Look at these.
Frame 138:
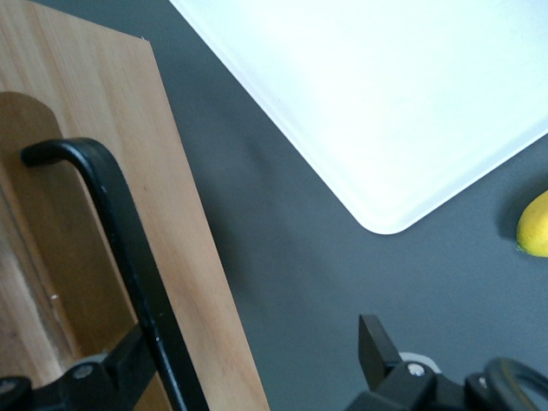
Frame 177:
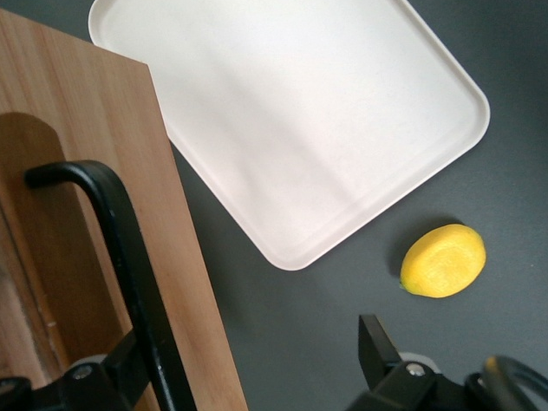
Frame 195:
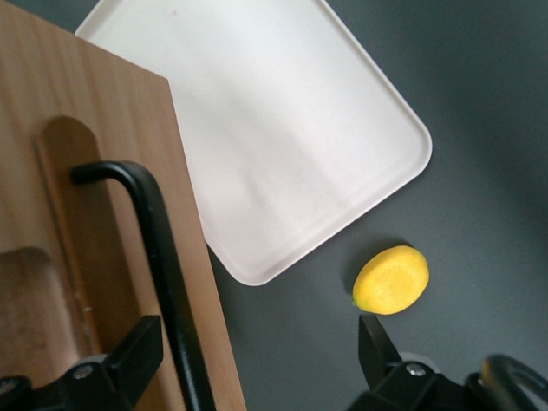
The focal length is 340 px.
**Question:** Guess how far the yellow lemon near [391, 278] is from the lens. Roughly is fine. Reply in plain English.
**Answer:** Around 328 mm.

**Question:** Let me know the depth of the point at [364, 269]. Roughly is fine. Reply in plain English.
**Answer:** I'd estimate 351 mm.

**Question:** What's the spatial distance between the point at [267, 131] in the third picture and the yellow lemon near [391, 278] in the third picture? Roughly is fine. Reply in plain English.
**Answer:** My estimate is 204 mm.

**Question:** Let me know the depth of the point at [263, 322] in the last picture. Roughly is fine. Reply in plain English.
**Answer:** That's 414 mm.

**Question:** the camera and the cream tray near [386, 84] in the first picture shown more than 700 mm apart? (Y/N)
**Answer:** N

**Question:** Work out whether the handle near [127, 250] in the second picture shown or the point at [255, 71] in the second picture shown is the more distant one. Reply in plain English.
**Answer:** My answer is the point at [255, 71] in the second picture shown.

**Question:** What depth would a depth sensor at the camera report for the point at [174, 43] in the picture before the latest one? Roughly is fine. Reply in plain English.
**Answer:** About 369 mm.

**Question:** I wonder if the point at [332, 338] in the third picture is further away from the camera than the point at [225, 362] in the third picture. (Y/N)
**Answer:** Y

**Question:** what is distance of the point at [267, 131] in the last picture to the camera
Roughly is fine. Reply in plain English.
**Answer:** 375 mm or so.

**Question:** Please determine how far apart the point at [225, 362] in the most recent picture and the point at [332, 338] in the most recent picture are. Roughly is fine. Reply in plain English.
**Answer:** ~209 mm

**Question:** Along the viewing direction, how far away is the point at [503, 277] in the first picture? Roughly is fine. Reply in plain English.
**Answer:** About 333 mm from the camera.

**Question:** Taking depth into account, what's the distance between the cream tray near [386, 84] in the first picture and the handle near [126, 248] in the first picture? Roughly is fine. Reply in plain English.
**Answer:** Approximately 291 mm.

